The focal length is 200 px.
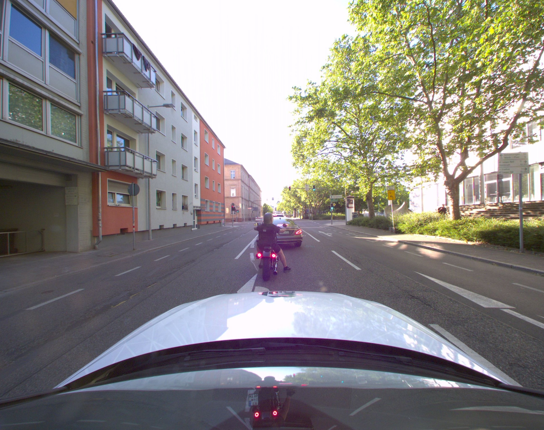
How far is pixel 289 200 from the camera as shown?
77.3 meters

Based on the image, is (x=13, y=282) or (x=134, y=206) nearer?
(x=13, y=282)

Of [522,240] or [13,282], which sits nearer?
[13,282]

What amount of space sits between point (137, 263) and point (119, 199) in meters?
6.44

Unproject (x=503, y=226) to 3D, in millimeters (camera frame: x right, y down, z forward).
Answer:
(9360, 528, 8362)

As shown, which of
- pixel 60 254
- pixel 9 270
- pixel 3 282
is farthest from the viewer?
pixel 60 254

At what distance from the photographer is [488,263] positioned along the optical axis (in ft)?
20.8

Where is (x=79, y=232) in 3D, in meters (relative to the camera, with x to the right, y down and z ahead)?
(-8.58, 0.78, 8.89)

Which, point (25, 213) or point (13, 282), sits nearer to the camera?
point (13, 282)

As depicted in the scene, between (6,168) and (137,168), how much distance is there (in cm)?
433

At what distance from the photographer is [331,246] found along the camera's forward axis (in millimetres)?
9767

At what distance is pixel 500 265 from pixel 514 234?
3.11m

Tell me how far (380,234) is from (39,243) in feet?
62.1

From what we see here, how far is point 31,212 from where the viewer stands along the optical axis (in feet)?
29.7

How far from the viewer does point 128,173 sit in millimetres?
11106

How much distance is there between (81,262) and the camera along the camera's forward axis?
290 inches

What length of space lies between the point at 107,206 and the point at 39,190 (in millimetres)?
2497

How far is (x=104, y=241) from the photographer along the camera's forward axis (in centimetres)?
1018

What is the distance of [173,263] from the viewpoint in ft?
22.8

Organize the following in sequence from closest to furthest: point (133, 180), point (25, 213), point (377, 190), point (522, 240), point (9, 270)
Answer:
point (9, 270)
point (522, 240)
point (25, 213)
point (133, 180)
point (377, 190)

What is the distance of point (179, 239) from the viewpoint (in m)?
13.9

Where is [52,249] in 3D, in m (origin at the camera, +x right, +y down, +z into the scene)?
(-9.93, 1.58, 9.06)

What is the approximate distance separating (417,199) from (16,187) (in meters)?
41.1
